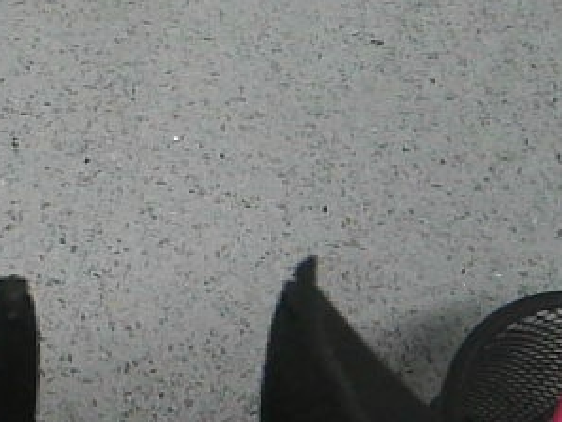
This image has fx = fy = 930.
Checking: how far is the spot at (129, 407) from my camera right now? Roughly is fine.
About 32 cm
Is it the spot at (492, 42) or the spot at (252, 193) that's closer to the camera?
The spot at (252, 193)
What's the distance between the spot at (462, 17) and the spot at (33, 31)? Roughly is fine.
About 20 cm
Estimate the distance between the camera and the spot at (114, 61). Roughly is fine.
About 39 cm
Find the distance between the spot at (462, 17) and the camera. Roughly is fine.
About 44 cm
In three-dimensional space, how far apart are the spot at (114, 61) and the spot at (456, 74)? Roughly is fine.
About 15 cm
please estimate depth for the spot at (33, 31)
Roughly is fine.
About 39 cm
